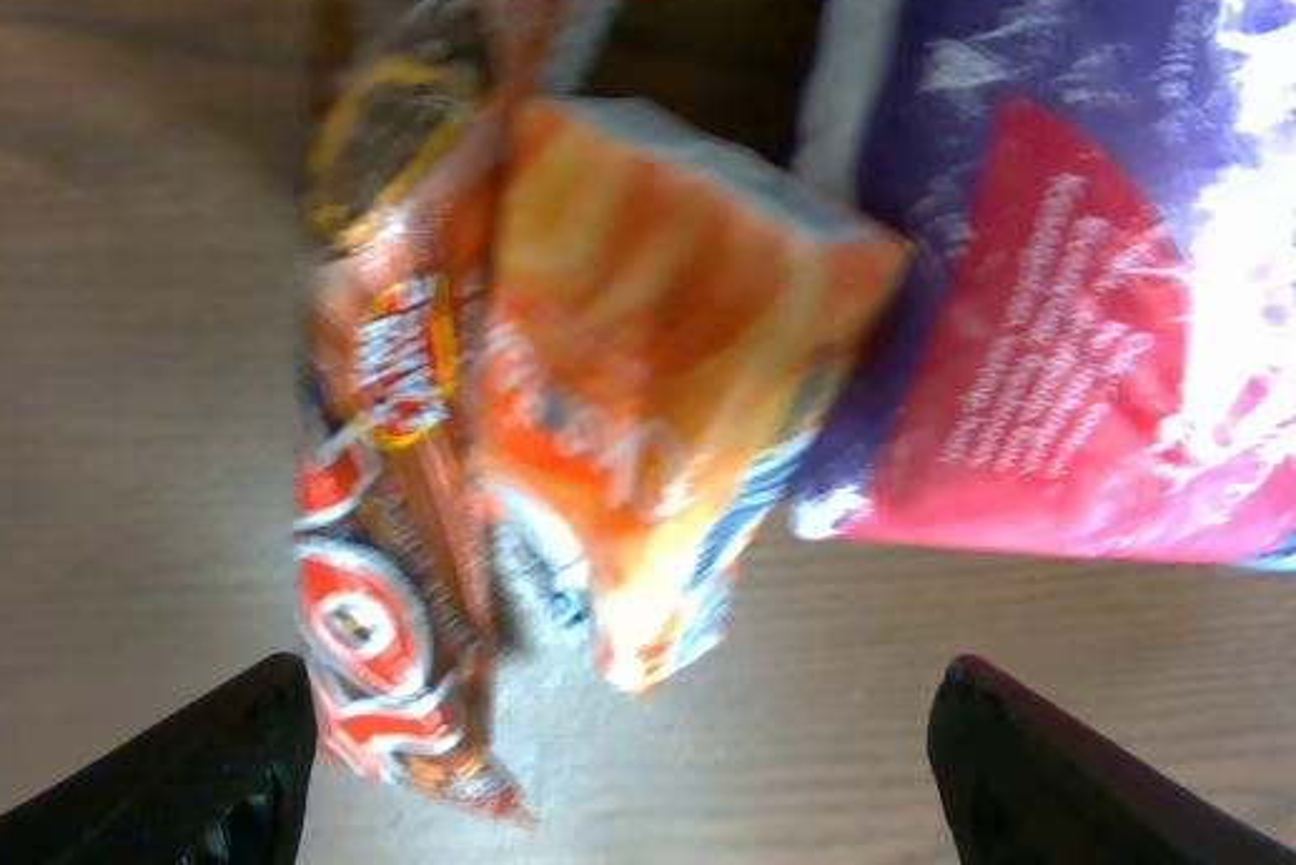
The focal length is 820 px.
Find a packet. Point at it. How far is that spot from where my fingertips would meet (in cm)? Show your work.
Where the fingertips would meet: at (611, 703), depth ~ 9.5 cm
Packet: at (695, 287), depth ~ 9.4 cm
Forward = object depth - fingertip depth = 9.4 - 9.5 = -0.1 cm
Right of the fingertips ~ 1.0 cm
Down from the fingertips ~ -4.8 cm
Straight-line distance = sqrt(forward**2 + right**2 + down**2) = sqrt((-0.1)**2 + 1.0**2 + (-4.8)**2) = 4.9 cm
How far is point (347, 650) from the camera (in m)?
0.132
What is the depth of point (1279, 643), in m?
0.217
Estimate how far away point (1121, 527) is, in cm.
11.8
